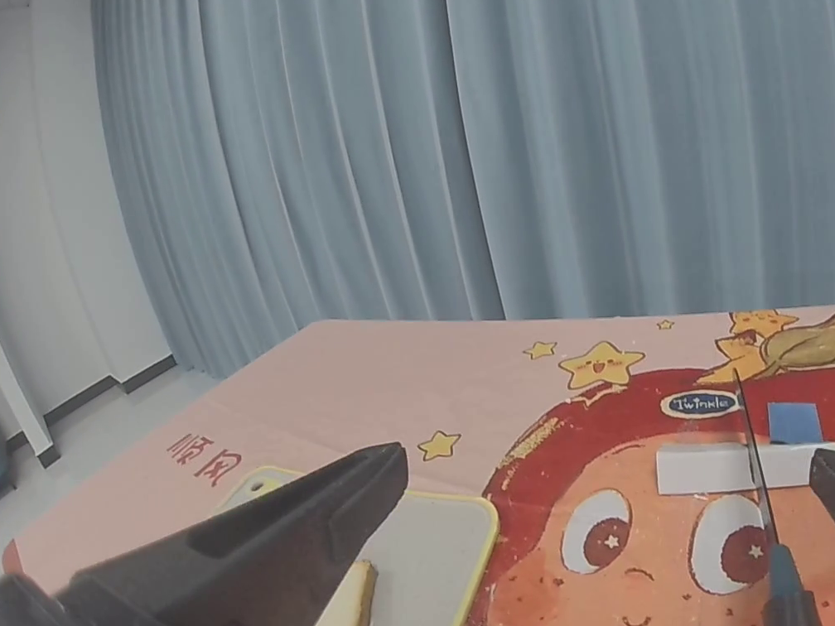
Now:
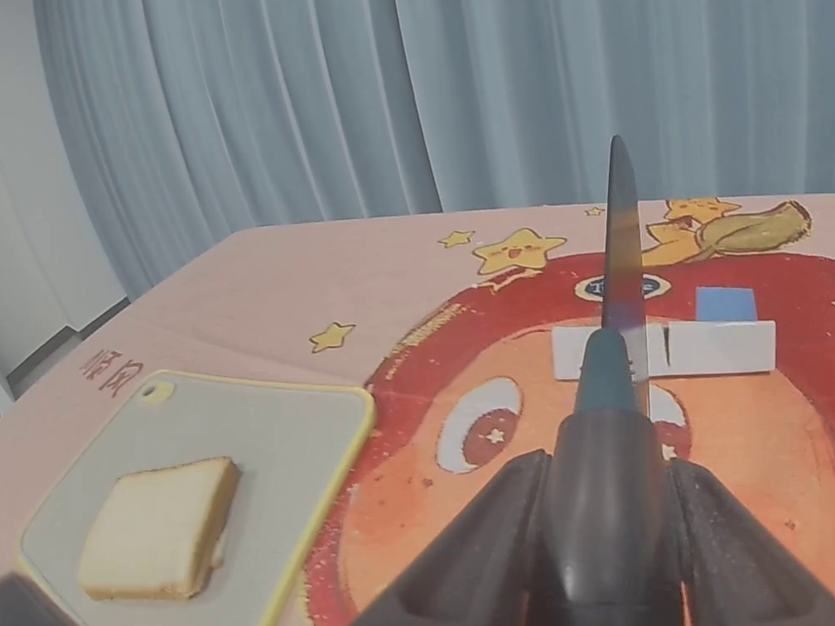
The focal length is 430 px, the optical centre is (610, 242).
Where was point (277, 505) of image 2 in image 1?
[420, 602]
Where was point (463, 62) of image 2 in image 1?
[523, 164]
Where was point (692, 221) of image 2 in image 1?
[756, 335]
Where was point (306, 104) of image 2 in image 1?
[371, 195]
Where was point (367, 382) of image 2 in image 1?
[485, 492]
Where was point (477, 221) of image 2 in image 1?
[556, 332]
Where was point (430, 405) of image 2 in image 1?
[548, 514]
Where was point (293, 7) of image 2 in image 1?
[360, 105]
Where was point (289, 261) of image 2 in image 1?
[378, 362]
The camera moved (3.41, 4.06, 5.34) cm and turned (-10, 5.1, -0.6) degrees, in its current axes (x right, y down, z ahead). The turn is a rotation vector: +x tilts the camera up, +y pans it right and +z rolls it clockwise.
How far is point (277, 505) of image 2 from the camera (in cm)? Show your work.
In image 1: (420, 602)
Lens distortion: too large to triangulate
Depth by eye ≈ 15.4 cm
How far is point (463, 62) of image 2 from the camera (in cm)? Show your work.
In image 1: (523, 164)
Lens distortion: too large to triangulate
Depth by eye ≈ 87.7 cm
